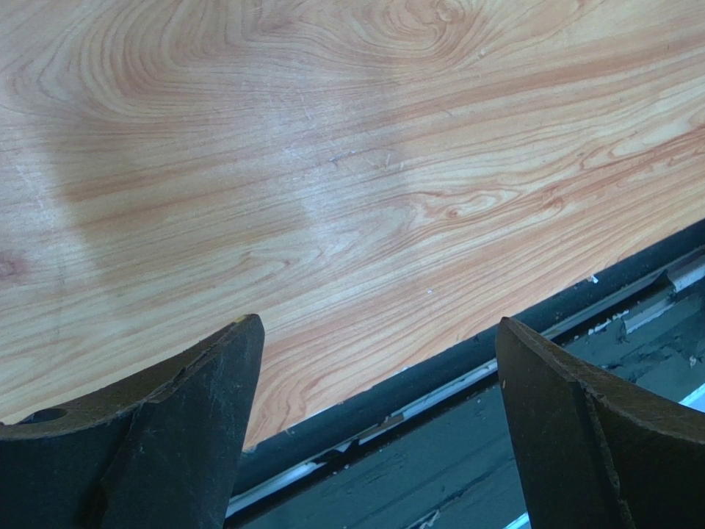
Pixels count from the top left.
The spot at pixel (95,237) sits 18 centimetres from the camera.
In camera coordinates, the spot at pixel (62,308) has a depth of 18 centimetres.
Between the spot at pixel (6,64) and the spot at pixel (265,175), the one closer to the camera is the spot at pixel (6,64).
